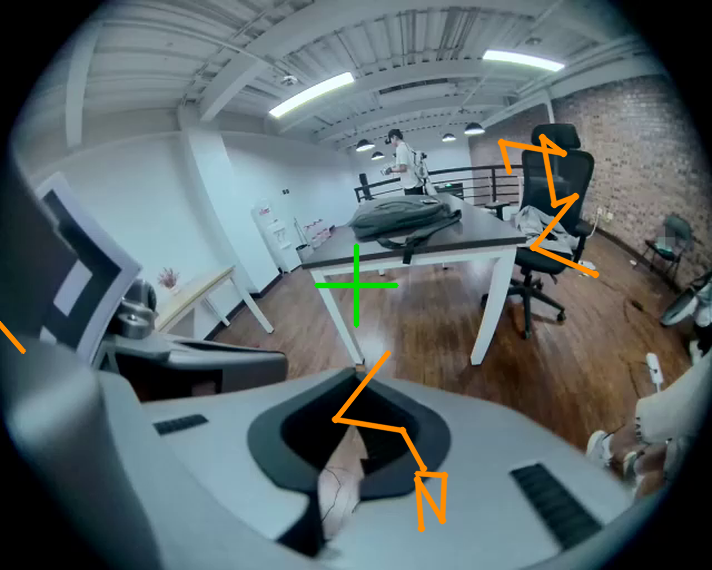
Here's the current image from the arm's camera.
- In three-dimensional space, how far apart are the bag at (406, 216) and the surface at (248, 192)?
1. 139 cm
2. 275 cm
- 2
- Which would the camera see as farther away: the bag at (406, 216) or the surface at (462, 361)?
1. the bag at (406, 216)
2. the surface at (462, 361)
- 2
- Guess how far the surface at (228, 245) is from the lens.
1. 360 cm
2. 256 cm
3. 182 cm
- 3
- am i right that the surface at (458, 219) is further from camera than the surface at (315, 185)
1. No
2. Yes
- 1
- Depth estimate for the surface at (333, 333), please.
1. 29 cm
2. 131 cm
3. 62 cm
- 2
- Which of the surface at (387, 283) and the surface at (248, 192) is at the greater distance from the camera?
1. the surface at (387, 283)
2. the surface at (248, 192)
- 2
